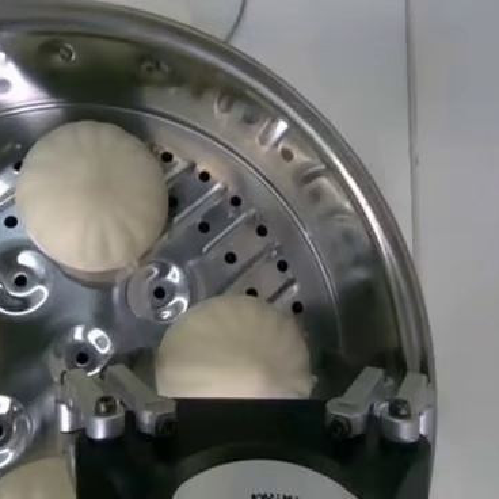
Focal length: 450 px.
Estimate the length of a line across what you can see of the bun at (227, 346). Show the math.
True span ≈ 7.9 cm
Opposite edges: (160, 346), (307, 346)
Apparent span = 307 − 160 = 147 px
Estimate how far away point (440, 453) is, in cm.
38.7
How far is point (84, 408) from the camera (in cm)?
14.7
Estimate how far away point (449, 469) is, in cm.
38.5
